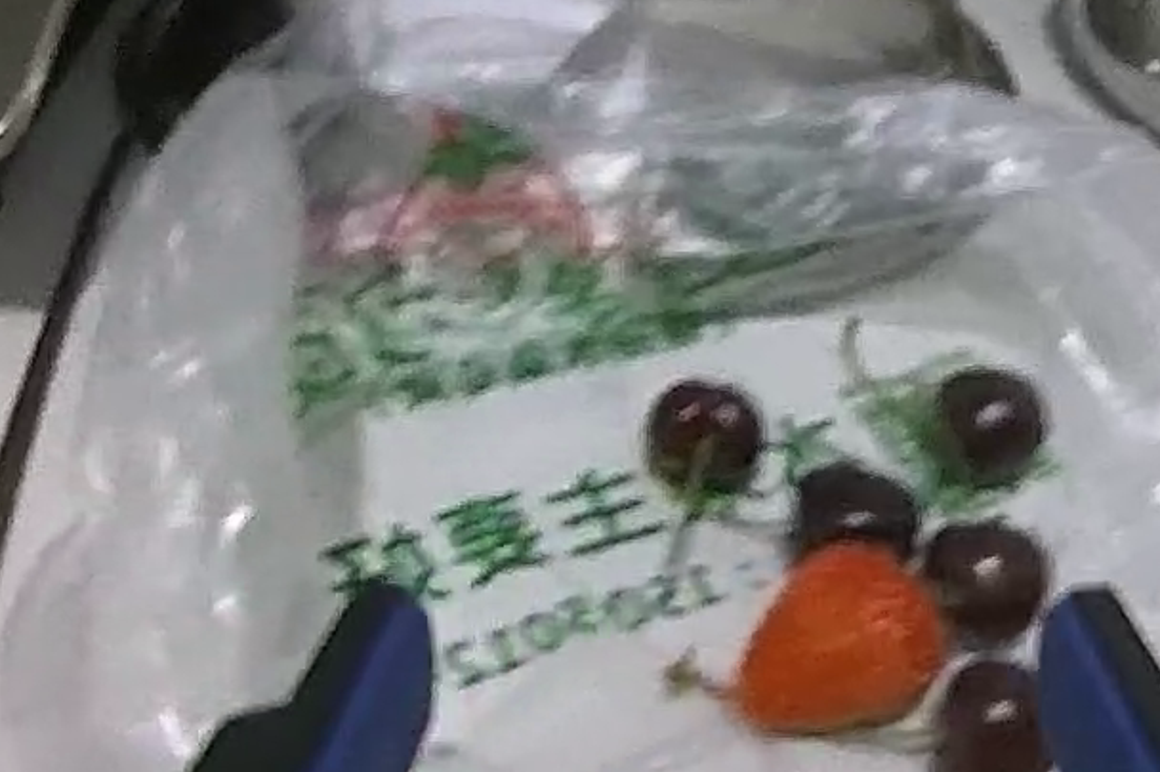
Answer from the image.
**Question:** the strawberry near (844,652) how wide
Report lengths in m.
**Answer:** 0.032

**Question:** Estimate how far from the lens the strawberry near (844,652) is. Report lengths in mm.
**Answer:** 204

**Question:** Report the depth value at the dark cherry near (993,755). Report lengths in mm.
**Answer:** 198

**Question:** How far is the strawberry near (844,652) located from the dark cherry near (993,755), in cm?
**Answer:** 3.4

